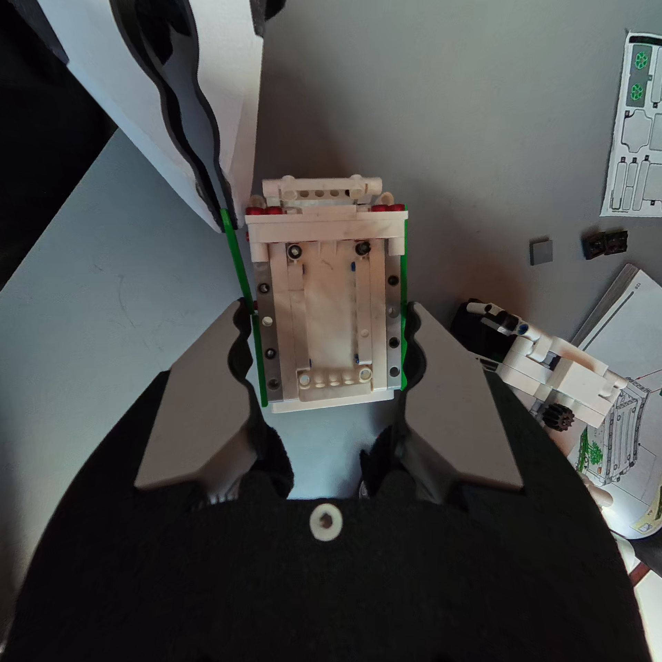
The distance between the lens and the spot at 23,538 is 19.2 cm.
Taking depth into account, the spot at 657,566 and the spot at 360,352 are 36.0 cm apart.
From the camera's viewpoint, the farther of the spot at 657,566 and the spot at 56,35 is the spot at 657,566.
The camera sees the spot at 360,352 at a depth of 14.6 cm.
The picture puts the spot at 559,618 at a depth of 3.9 cm.
